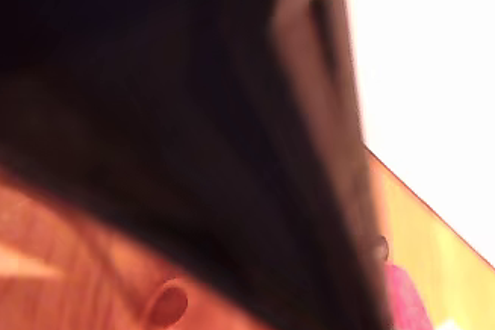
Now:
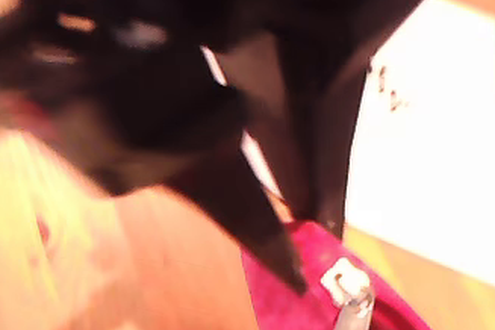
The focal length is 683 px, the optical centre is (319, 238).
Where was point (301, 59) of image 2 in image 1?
out of view
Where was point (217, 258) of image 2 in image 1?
hidden
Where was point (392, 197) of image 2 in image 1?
[384, 83]
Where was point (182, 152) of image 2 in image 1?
moved
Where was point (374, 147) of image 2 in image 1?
[383, 10]
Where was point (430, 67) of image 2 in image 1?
out of view
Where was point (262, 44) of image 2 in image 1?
out of view
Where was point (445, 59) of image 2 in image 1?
out of view
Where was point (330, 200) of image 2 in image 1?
moved
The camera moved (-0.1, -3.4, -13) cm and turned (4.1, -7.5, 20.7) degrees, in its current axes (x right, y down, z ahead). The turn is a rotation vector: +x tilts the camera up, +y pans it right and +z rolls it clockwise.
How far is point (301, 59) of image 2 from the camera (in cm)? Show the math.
Match in image 1: out of view, so can't triangulate
Depth ~ 15.6 cm
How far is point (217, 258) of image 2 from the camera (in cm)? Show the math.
Match in image 1: hidden, so can't triangulate
Depth ~ 40.2 cm
